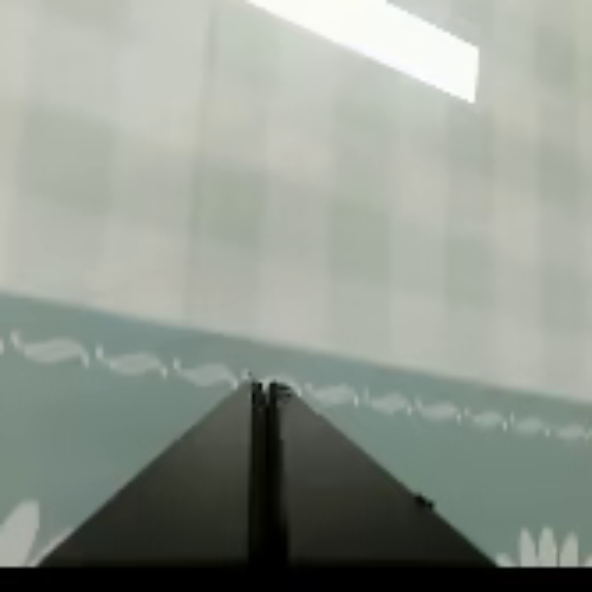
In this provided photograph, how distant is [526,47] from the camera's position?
526mm

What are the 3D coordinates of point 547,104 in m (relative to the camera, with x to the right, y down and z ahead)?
(0.157, -0.120, 0.532)

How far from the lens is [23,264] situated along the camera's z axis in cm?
33.2

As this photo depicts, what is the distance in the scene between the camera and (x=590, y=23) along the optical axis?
0.56 meters

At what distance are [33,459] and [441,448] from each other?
210 millimetres

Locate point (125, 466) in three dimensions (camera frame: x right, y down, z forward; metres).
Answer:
(-0.068, 0.068, 0.342)

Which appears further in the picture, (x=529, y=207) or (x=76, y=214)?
(x=529, y=207)

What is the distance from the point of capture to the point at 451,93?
48.5 centimetres

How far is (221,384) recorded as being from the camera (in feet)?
1.22

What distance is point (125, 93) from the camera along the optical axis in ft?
1.21

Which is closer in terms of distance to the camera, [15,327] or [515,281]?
[15,327]

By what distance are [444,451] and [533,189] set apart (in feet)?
0.57

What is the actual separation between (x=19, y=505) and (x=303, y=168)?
20.4cm

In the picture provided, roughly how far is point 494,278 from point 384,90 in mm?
122

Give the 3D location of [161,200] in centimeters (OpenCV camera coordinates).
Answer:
(-5.9, -4.2, 37.1)

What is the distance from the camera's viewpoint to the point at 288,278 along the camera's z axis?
0.40m

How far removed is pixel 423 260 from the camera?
454 millimetres

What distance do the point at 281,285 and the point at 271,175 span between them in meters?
0.05

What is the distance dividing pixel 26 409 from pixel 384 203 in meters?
0.21

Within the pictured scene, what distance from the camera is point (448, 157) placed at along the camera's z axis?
0.48 meters
